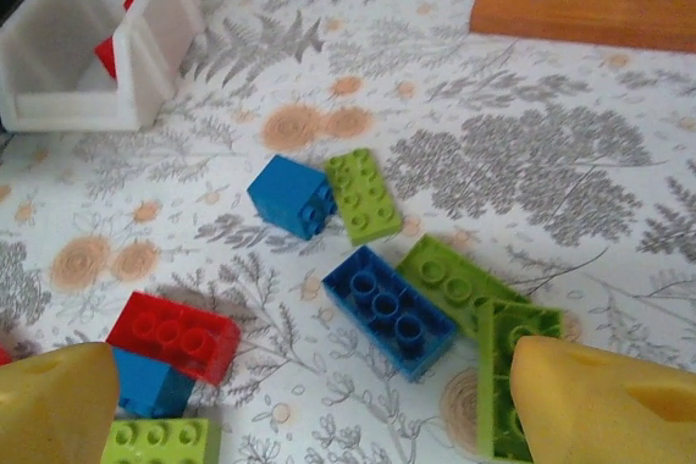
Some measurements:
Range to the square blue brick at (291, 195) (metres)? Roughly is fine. Somewhere near 0.28 metres.
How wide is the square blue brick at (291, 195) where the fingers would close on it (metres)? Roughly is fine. 0.05 metres
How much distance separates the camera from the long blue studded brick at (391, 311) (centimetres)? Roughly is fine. 24 centimetres or so.
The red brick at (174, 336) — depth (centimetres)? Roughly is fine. 26 centimetres.
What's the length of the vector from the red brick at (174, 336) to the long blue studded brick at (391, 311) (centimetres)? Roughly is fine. roughly 12 centimetres
